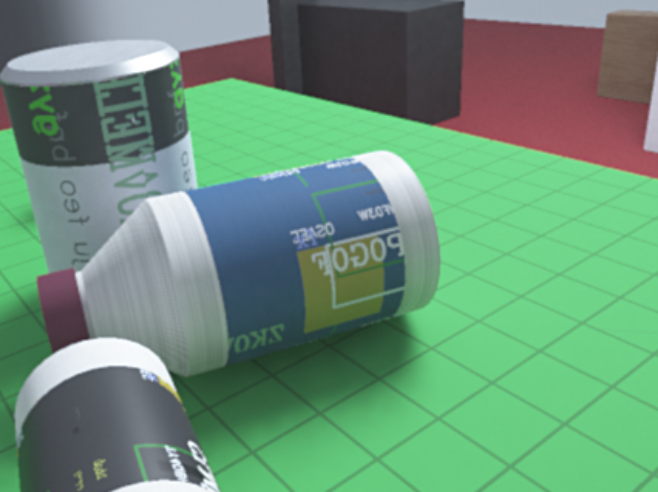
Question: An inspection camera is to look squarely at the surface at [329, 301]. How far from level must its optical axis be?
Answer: about 5 degrees

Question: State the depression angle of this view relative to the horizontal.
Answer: about 27 degrees

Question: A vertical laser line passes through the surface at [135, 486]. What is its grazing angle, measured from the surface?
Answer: about 82 degrees

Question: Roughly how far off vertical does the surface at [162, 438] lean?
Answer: about 57 degrees

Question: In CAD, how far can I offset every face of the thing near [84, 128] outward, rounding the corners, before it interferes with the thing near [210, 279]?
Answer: about 5 millimeters

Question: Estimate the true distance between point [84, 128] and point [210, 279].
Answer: about 84 millimeters

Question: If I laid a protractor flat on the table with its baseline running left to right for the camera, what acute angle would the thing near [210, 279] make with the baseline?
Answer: about 25 degrees

